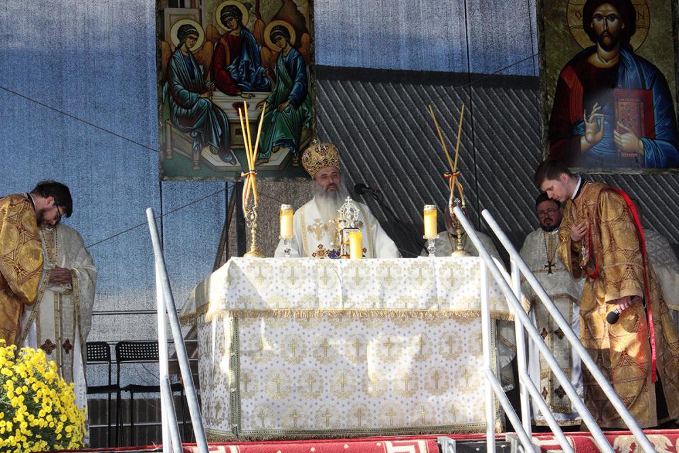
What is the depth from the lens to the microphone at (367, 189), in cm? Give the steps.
Edge pixels: (353, 190), (378, 190)
Actual size parallel to the image plane ≈ 15.3 cm
Size in pixels = 378 - 353 = 25 px
Focal length ≈ 2050 px
Distance = focal length × actual size / size in pixels = 2050 × 15.3 / 25 = 1254.6 cm
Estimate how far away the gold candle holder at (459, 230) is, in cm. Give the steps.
Edge pixels: (456, 198), (459, 256)
Actual size parallel to the image plane ≈ 35.1 cm
Size in pixels = √((459 - 456)² + (256 - 198)²) = 58 px
Distance = focal length × actual size / size in pixels = 2050 × 35.1 / 58 = 1240.6 cm
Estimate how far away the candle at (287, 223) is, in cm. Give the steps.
Edge pixels: (286, 204), (286, 239)
Actual size parallel to the image plane ≈ 19.8 cm
Size in pixels = 239 - 204 = 35 px
Distance = focal length × actual size / size in pixels = 2050 × 19.8 / 35 = 1159.7 cm
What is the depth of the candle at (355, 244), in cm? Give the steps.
Edge pixels: (355, 229), (356, 259)
Actual size parallel to the image plane ≈ 16.6 cm
Size in pixels = √((356 - 355)² + (259 - 229)²) = 30 px
Distance = focal length × actual size / size in pixels = 2050 × 16.6 / 30 = 1134.3 cm
